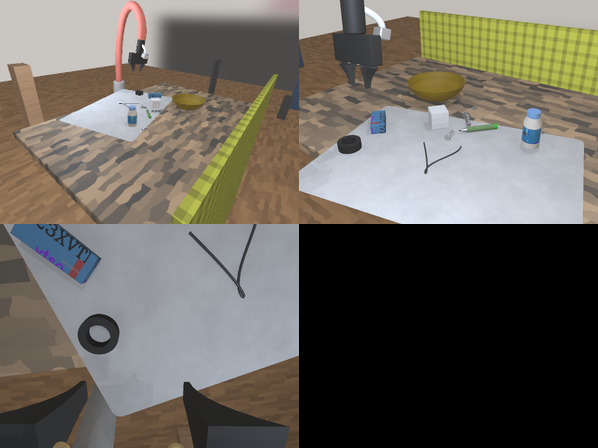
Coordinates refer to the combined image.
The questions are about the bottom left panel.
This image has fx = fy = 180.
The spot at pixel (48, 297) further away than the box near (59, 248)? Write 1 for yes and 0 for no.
1
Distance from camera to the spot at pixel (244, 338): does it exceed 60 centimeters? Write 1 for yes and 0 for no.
0
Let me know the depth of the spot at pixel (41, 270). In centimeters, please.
22.3
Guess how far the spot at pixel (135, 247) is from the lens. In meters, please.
0.223
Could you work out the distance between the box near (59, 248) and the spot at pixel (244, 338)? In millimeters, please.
285
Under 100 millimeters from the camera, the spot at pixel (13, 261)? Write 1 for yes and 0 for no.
0
